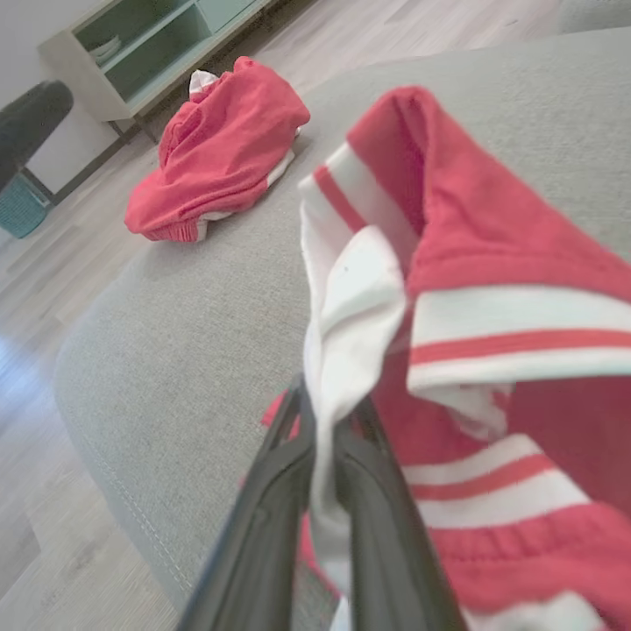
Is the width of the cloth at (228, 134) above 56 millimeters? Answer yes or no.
yes
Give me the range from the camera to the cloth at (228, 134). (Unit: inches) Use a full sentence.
The depth of the cloth at (228, 134) is 14 inches.
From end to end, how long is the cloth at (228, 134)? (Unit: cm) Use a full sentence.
The span of the cloth at (228, 134) along its longest direction is 16 centimeters.
